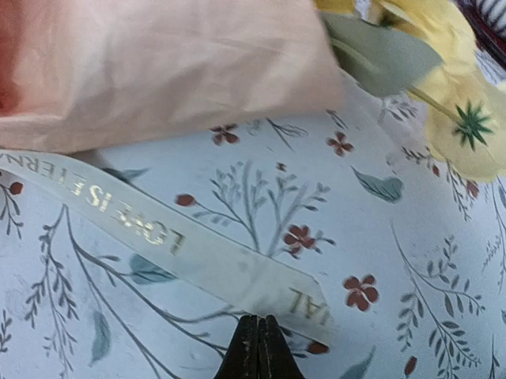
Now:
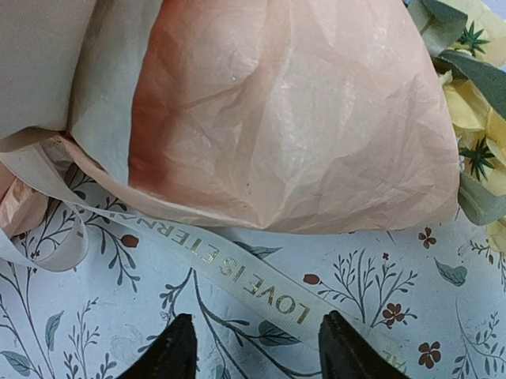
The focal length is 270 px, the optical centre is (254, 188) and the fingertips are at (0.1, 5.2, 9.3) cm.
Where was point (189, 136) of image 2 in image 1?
[25, 55]
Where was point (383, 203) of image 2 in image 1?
[208, 66]
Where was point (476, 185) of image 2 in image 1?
[350, 24]
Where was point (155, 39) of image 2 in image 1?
out of view
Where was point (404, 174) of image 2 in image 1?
[227, 21]
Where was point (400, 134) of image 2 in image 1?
out of view
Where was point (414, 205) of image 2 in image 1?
[267, 71]
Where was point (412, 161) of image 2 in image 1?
[235, 6]
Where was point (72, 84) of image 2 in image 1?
out of view
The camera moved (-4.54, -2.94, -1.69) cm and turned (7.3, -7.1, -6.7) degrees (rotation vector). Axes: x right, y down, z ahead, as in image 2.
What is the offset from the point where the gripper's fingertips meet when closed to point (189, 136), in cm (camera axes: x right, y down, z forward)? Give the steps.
Same point in image 1: (25, 55)
Lens distortion: too large to triangulate
Depth by eye ≈ 9.9 cm
Right of the camera = (x - centre x) × depth / focal length = (189 - 254) × 9.9 / 270 = -2.4 cm
Down from the camera = (y - centre y) × depth / focal length = (136 - 188) × 9.9 / 270 = -1.9 cm
From the fingertips = (right, down, depth) - fingertips = (-2.4, -1.9, 9.9) - (0.1, 5.2, 9.3) = (-2.5, -7.1, 0.6) cm
Between the fingers? no
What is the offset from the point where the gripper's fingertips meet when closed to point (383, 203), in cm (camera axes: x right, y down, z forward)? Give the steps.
Same point in image 1: (208, 66)
Lens distortion: too large to triangulate
Depth by eye ≈ 8.6 cm
Right of the camera ≈ 4.4 cm
Down from the camera ≈ 0.5 cm
From the fingertips = (right, down, depth) - fingertips = (4.4, 0.5, 8.6) - (0.1, 5.2, 9.3) = (4.3, -4.7, -0.7) cm
Between the fingers? no
